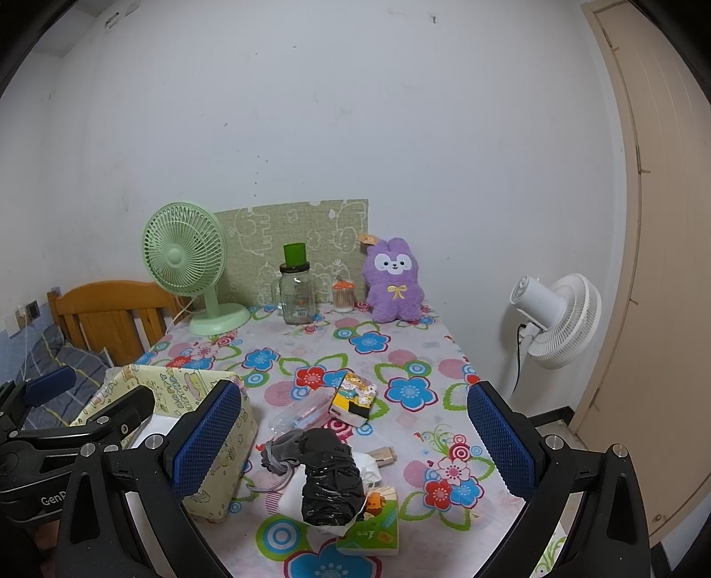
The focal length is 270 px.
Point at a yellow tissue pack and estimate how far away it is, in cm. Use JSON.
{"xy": [353, 398], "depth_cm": 35.1}
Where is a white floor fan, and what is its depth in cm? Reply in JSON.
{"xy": [556, 320], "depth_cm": 59.5}
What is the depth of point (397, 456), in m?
0.288
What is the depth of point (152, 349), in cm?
53.0
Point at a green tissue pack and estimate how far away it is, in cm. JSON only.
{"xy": [376, 520], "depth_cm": 18.9}
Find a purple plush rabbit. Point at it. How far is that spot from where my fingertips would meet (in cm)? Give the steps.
Where the fingertips would meet: pixel (355, 380), depth: about 12.9 cm
Purple plush rabbit: pixel (396, 282), depth: about 63.0 cm
Ahead = object depth - fingertip depth = 63.0 - 12.9 = 50.1 cm
Right of the fingertips: about 9.9 cm
Down from the fingertips: about -8.7 cm
Straight-line distance = sqrt(ahead^2 + right^2 + down^2) = sqrt(50.1^2 + 9.9^2 + (-8.7)^2) = 51.8 cm
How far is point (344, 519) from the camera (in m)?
0.165
